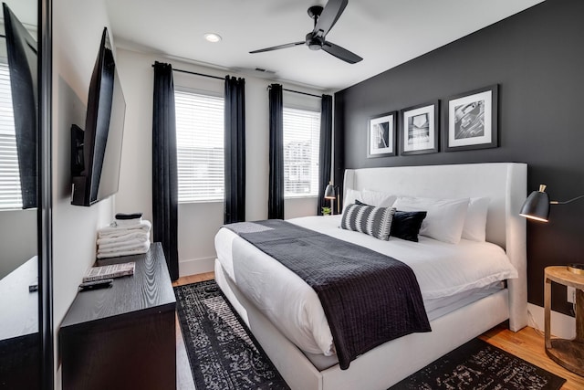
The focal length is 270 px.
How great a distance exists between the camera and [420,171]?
3166 millimetres

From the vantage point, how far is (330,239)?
7.77ft

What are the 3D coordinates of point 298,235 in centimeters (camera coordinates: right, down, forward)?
(6, 38, 254)

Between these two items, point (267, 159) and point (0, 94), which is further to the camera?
point (267, 159)

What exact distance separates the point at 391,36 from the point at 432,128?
1.15m

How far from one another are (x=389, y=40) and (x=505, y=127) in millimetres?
1498

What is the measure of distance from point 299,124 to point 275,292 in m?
3.35

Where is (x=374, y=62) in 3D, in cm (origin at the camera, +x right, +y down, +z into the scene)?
(109, -175, 354)

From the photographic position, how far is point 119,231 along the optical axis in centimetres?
204

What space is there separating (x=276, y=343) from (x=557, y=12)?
3.41m

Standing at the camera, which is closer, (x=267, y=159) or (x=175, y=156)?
(x=175, y=156)

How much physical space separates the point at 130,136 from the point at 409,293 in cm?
341

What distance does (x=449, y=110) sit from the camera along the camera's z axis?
3.02 m

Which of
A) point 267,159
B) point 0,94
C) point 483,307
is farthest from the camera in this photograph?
point 267,159

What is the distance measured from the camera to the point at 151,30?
9.10 feet

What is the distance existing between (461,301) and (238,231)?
1989 mm

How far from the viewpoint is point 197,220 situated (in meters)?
3.68

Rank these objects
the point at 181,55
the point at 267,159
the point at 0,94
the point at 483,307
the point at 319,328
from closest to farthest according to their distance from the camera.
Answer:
the point at 0,94
the point at 319,328
the point at 483,307
the point at 181,55
the point at 267,159

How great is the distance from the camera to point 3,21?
64 centimetres

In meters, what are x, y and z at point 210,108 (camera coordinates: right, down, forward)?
(-1.14, -1.21, 3.72)

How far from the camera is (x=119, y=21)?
2.61 meters

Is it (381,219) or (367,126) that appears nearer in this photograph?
(381,219)

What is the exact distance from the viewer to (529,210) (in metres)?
1.98
